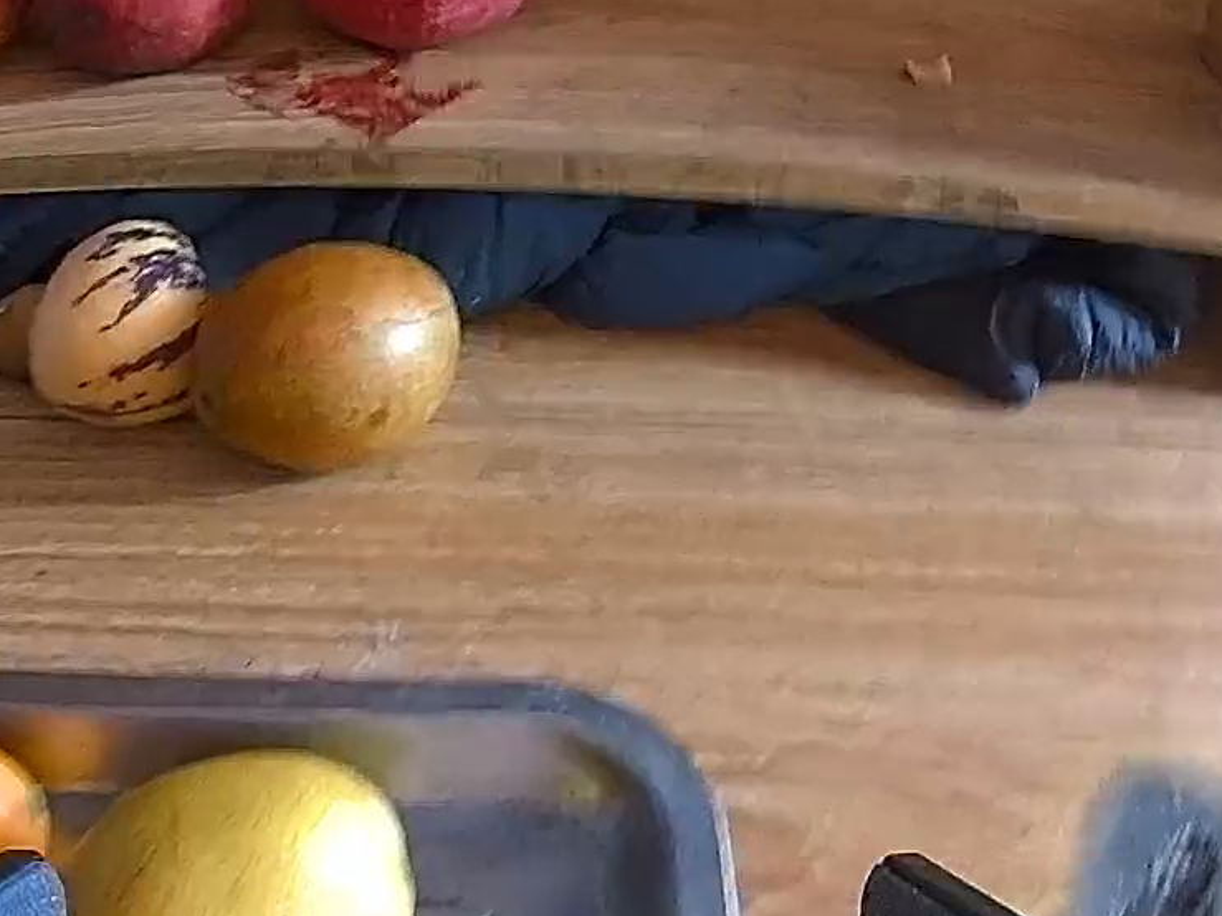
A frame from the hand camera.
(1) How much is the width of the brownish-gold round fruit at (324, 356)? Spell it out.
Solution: six centimetres
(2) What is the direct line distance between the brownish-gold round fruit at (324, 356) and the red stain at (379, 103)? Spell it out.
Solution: eight centimetres
